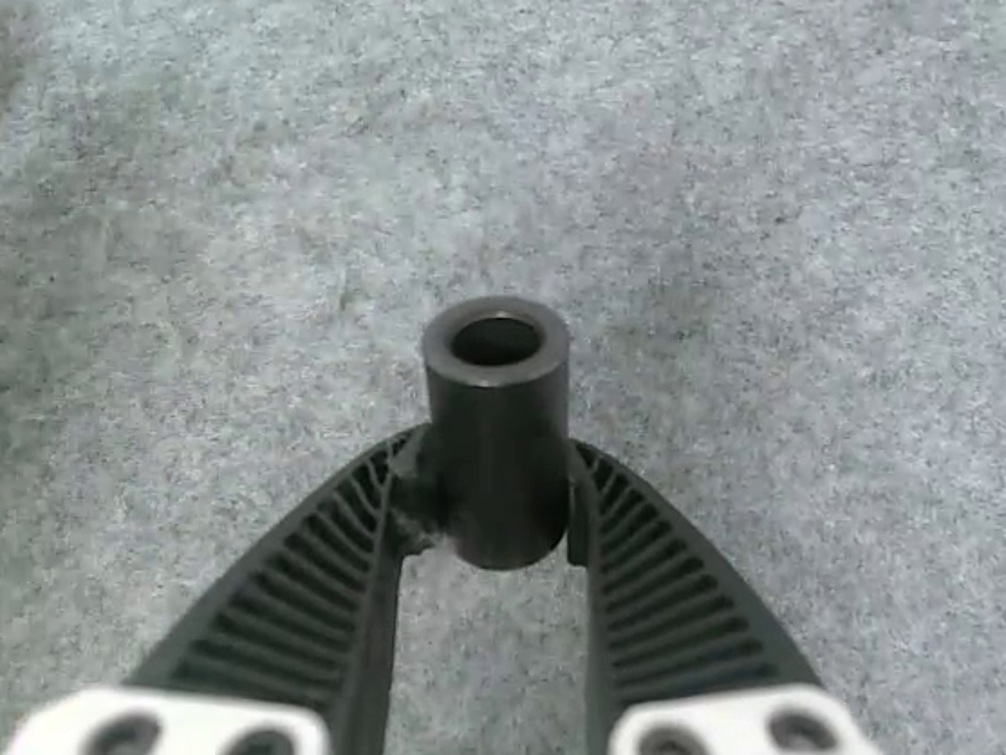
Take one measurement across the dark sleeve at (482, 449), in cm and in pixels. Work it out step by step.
True size ≈ 4.2 cm
Edges: (482, 297), (482, 568)
Apparent size = 568 - 297 = 271 px
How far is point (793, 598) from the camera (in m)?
0.23
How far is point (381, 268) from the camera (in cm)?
27.3
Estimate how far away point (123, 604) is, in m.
0.23
